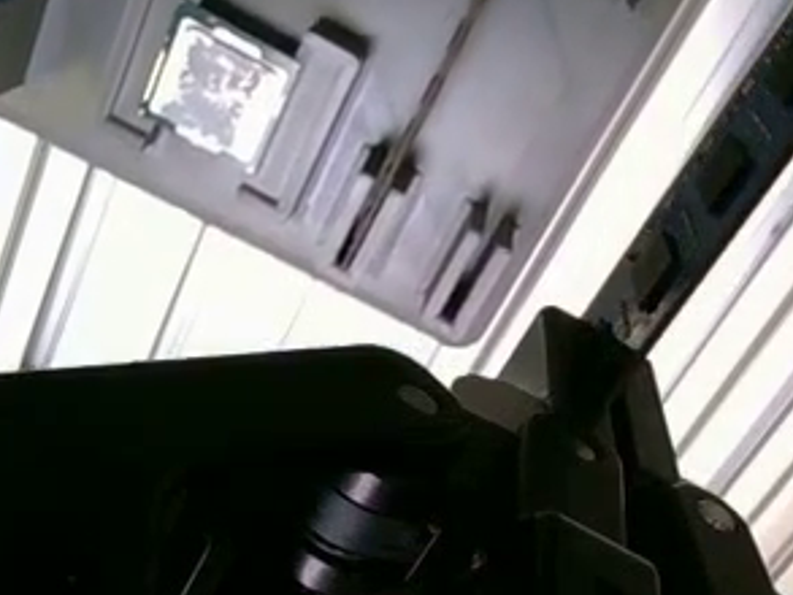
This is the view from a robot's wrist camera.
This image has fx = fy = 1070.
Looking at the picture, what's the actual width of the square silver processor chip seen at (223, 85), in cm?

3.7 centimeters

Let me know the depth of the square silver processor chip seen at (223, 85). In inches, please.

12.1 inches

